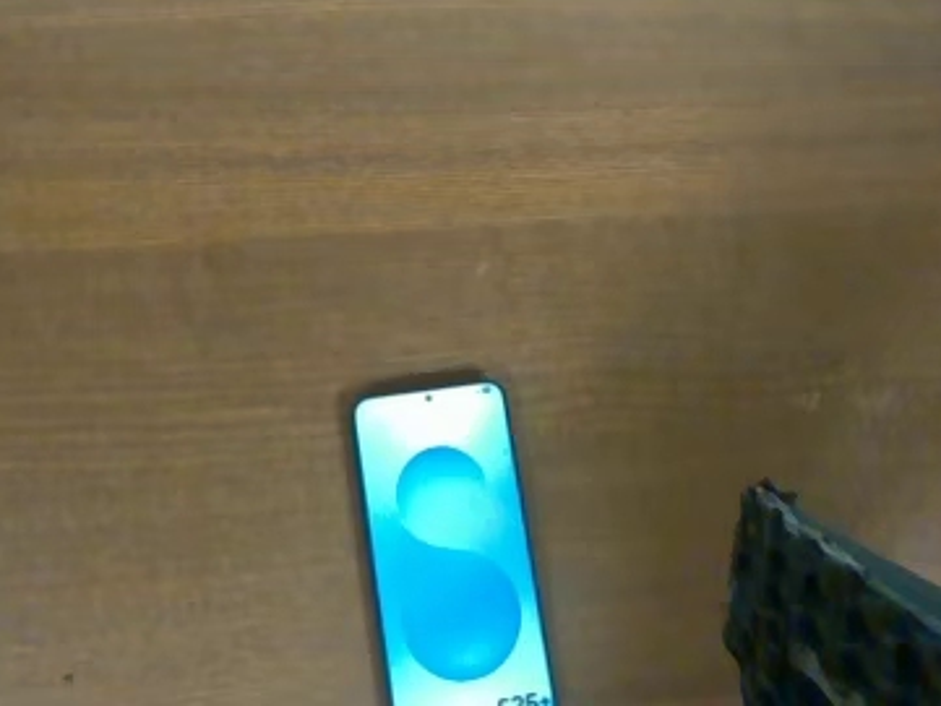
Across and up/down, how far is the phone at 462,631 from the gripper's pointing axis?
5 cm right and 26 cm down.
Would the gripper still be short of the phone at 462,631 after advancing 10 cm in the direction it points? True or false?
True.
